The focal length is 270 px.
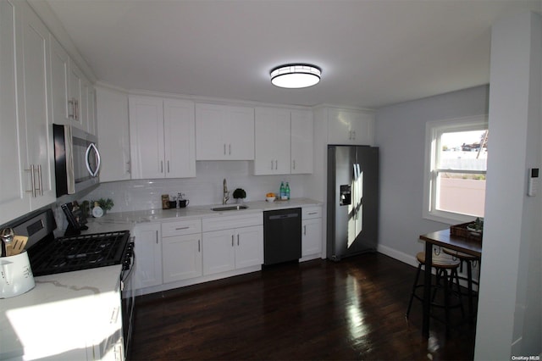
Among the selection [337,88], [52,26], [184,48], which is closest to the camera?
[52,26]

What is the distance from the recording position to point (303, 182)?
4660 millimetres

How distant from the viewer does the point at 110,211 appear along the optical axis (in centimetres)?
339

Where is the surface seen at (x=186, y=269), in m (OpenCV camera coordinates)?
(-1.03, 1.09, 3.28)

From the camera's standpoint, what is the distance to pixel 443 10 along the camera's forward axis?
1557 millimetres

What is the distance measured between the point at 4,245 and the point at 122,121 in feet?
7.15

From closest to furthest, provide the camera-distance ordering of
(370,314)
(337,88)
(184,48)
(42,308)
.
(42,308) < (184,48) < (370,314) < (337,88)

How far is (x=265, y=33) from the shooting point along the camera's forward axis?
1795mm

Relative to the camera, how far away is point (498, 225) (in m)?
1.74

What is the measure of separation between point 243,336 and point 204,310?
606 millimetres

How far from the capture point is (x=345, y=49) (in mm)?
2062

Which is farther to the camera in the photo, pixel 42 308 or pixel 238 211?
pixel 238 211

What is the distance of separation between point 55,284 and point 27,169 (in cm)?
61

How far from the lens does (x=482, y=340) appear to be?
6.11 ft

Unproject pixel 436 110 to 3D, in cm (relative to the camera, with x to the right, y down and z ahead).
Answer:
(221, -93, 359)

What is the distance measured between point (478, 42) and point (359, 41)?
0.90 metres

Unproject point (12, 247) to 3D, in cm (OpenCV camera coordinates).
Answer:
(-121, 31, 126)

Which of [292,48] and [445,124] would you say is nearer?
[292,48]

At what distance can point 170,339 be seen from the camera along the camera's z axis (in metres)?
2.35

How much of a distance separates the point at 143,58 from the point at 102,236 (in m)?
1.52

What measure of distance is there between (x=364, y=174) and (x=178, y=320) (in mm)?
3214

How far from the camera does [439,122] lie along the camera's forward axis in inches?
140

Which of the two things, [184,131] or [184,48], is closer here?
[184,48]
